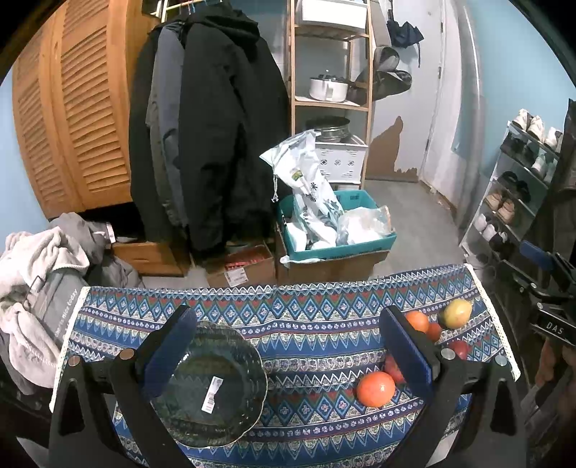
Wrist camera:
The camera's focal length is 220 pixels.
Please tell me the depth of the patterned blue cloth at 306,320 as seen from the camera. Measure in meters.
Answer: 0.428 meters
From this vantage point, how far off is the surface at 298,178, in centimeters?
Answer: 58.4 centimeters
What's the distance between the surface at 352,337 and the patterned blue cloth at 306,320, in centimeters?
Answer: 10.3 centimeters
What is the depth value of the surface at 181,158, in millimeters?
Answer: 491 millimeters
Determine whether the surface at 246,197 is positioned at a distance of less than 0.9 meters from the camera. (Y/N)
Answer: Y
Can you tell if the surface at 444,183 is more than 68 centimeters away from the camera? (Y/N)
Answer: Y
